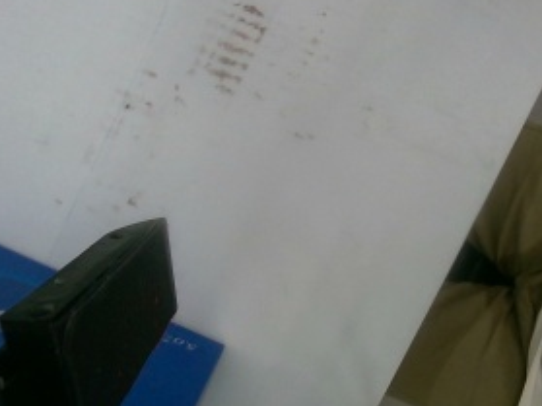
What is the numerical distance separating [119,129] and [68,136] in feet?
0.129

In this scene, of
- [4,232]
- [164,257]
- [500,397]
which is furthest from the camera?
[500,397]

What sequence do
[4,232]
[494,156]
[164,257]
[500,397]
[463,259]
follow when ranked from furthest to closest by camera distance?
[463,259]
[500,397]
[4,232]
[494,156]
[164,257]

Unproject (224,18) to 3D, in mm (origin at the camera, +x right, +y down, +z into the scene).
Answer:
(-35, -143, 335)

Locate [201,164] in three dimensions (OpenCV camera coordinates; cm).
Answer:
(-5.3, -3.0, 33.9)

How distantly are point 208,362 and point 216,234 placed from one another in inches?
3.77

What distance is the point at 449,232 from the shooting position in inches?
12.94

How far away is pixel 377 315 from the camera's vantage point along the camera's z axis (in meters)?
0.335

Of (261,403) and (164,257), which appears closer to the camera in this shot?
(164,257)

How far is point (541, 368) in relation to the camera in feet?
1.257

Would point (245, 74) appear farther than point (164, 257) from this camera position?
Yes

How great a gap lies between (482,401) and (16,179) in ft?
1.570

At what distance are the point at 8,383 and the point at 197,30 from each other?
12.42 inches

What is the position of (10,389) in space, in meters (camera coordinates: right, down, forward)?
(-0.037, 0.027, 0.065)

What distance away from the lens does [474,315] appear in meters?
0.444

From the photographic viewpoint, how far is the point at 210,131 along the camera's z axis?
1.108ft

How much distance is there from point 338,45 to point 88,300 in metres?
0.311

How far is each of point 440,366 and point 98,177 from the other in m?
0.383

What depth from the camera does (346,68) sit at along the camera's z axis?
0.333m

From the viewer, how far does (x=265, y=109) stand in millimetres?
335

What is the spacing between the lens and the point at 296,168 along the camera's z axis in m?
0.336

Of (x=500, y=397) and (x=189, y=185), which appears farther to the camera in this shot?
(x=500, y=397)

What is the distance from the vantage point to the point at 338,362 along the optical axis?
1.107ft
